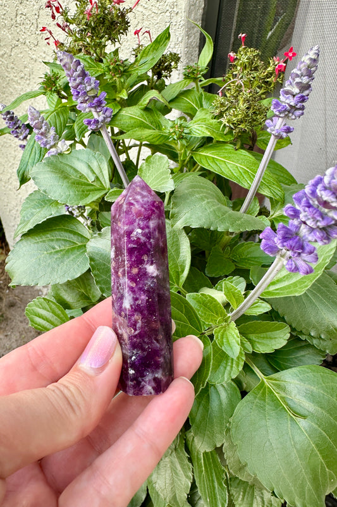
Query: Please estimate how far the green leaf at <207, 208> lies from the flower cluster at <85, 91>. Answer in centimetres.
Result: Roughly 11.1 centimetres in a straight line.
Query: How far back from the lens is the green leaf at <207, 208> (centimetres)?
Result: The camera is 33.1 centimetres from the green leaf at <207, 208>.
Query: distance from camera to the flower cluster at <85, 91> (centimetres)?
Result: Looks like 34.3 centimetres.
